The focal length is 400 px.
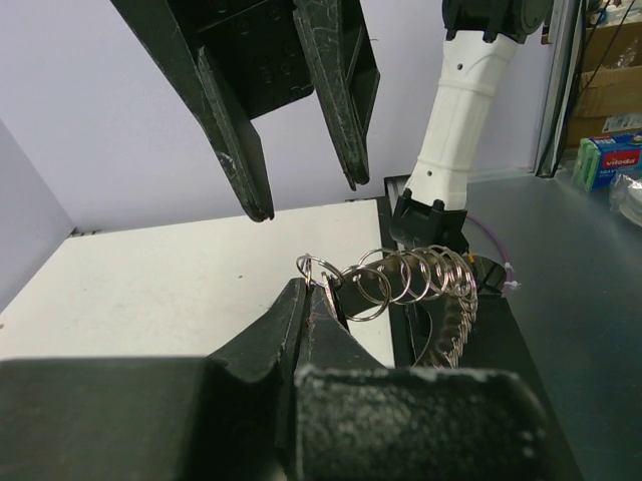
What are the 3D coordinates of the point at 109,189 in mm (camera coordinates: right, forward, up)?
(-462, 866, 122)

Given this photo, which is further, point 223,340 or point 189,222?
point 189,222

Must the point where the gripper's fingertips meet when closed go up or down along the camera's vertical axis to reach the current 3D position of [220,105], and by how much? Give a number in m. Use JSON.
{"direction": "up", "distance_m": 0.072}

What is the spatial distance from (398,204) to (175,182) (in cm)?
53.9

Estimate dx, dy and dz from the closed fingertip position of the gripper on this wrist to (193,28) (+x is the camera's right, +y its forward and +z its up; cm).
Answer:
(-4.5, 0.7, 10.4)

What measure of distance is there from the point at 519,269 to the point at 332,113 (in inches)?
20.76

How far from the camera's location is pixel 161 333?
60.4 cm

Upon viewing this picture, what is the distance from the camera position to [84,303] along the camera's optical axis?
0.690 m

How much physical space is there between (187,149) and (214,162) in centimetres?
5.8

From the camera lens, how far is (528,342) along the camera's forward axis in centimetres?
48.6

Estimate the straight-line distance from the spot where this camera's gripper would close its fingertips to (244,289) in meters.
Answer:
0.517

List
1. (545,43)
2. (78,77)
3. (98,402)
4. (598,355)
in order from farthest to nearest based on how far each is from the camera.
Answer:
(78,77)
(545,43)
(598,355)
(98,402)

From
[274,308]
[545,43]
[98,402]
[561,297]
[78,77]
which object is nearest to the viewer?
[98,402]

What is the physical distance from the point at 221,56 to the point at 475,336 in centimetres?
46.0

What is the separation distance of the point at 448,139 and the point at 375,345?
0.899 ft

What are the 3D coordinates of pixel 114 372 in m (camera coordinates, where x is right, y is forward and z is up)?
(-0.017, 0.033, -0.011)

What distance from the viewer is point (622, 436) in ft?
1.274

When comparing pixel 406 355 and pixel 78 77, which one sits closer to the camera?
pixel 406 355

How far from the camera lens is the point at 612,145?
65.0cm

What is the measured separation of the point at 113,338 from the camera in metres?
0.612

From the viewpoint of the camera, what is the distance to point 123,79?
714 millimetres

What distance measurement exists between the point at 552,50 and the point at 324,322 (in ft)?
2.407

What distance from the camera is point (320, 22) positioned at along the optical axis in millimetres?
144

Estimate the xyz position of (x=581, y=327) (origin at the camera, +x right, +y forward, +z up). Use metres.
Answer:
(0.329, 0.489, -0.103)

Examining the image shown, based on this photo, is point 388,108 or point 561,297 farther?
point 388,108

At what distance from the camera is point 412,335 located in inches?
20.67

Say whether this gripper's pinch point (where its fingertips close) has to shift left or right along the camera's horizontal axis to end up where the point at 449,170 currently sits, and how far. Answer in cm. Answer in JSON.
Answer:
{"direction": "right", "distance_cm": 15.5}
